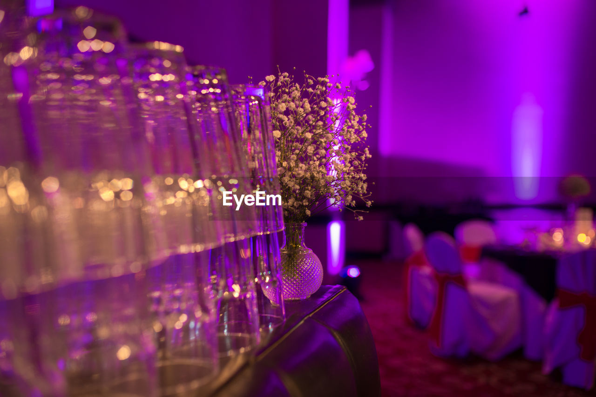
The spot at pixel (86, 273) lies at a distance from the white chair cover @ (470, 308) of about three hundred twenty-two centimetres.
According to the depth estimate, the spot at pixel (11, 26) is one hundred five centimetres from the camera.
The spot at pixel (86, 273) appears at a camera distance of one hundred four centimetres.
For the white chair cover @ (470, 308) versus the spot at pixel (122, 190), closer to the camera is the spot at pixel (122, 190).
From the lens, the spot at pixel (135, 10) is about two hundred fifty-eight centimetres away.
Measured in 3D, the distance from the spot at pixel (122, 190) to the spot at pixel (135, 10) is one hundred seventy-eight centimetres.
